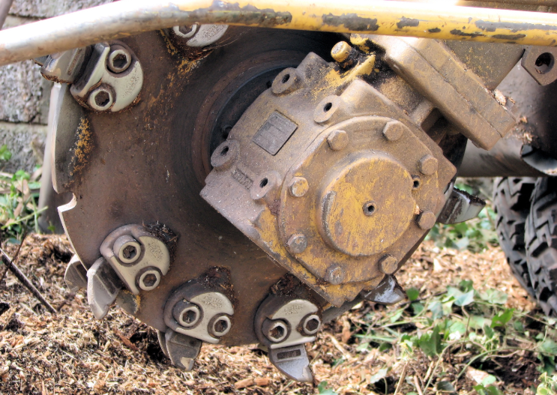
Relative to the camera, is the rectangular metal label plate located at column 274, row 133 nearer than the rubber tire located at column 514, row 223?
yes
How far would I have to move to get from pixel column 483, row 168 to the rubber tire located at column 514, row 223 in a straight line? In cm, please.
15 cm
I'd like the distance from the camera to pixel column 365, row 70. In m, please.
0.80 m
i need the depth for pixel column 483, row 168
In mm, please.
1136 mm
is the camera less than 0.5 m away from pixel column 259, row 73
no
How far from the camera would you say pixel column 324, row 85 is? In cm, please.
81 cm
